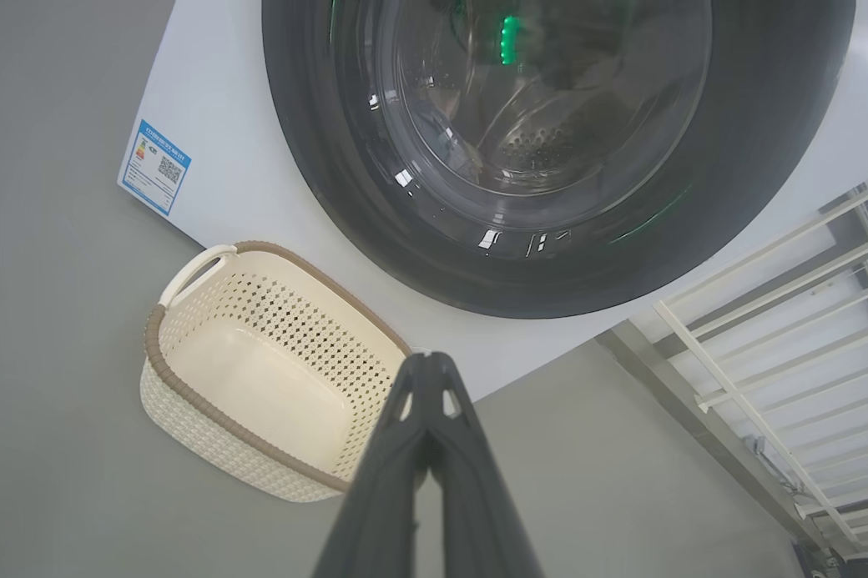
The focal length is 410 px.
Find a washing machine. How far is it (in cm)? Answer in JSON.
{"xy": [518, 159], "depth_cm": 45.3}
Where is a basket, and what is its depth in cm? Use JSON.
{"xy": [274, 357], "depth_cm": 58.2}
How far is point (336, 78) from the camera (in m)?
0.38
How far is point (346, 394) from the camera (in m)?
0.61
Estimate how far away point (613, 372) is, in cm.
149.9
